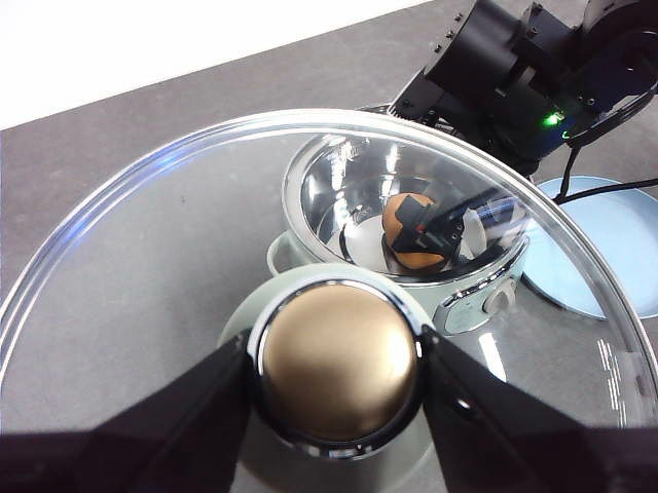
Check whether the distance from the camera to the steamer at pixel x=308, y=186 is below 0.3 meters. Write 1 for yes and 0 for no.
0
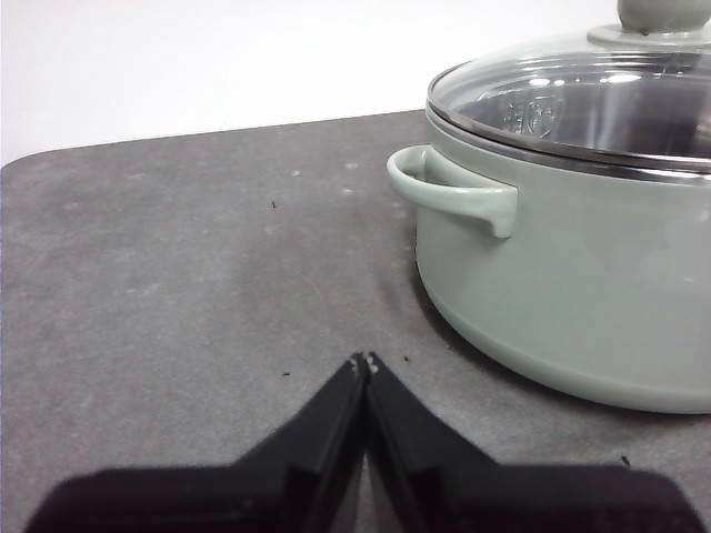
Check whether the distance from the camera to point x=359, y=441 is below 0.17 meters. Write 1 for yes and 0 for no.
1
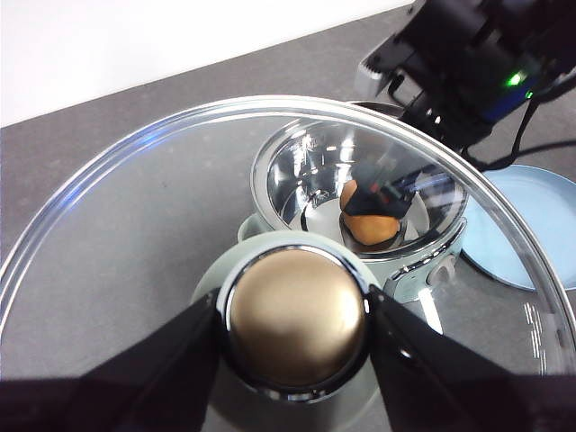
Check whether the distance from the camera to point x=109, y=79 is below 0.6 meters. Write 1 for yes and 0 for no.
0
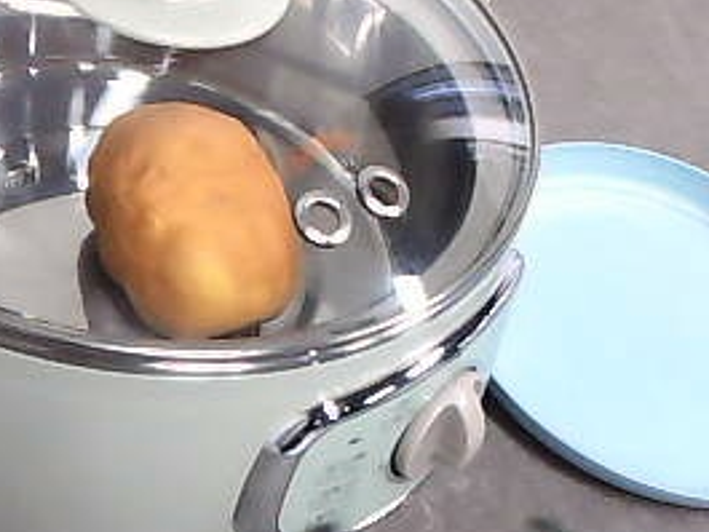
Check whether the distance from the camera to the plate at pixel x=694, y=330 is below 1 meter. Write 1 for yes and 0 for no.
1
